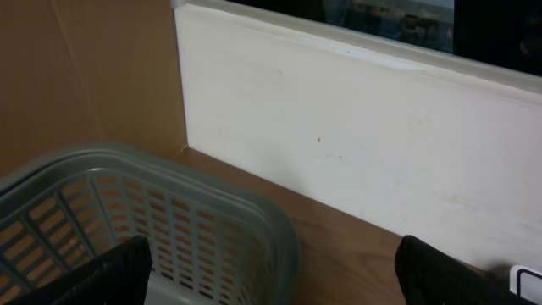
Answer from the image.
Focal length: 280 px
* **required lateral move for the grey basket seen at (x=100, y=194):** Left.
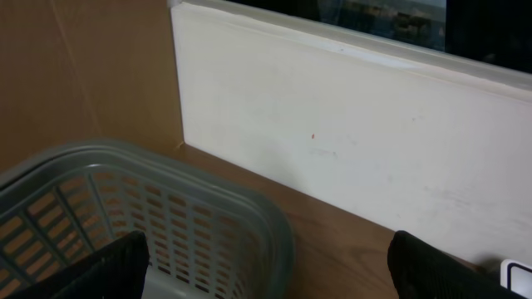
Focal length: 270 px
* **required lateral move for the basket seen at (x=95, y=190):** Left.
